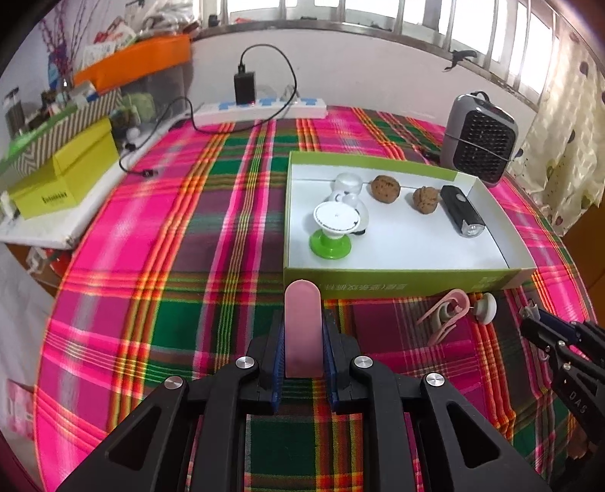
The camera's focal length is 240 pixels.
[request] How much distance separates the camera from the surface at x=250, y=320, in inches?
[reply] 5.8 inches
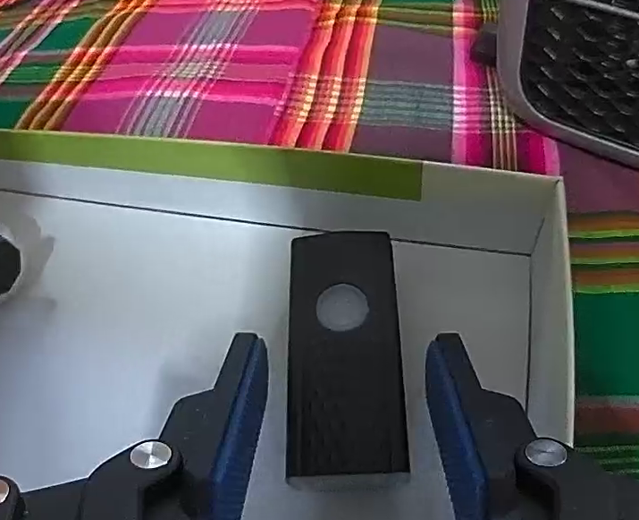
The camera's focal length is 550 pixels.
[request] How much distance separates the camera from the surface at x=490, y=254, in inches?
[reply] 6.3 inches
